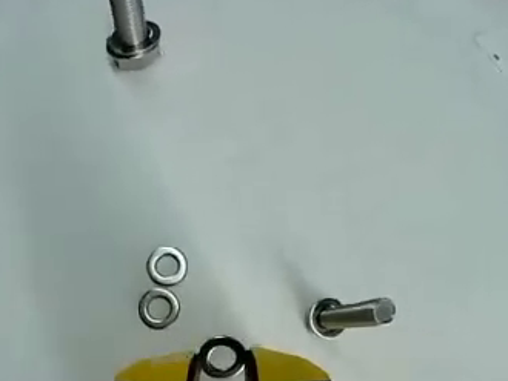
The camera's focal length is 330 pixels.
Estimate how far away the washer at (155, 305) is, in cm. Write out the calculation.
Physical size ≈ 1.8 cm
Edges: (144, 294), (171, 322)
Apparent size = √((171 − 144)² + (322 − 294)²) = 39 px
Depth = focal length × physical size ÷ apparent size = 330 × 1.8 ÷ 39 = 15.2 cm
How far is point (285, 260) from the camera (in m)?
0.16
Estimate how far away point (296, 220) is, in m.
0.17
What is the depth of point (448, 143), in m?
0.19
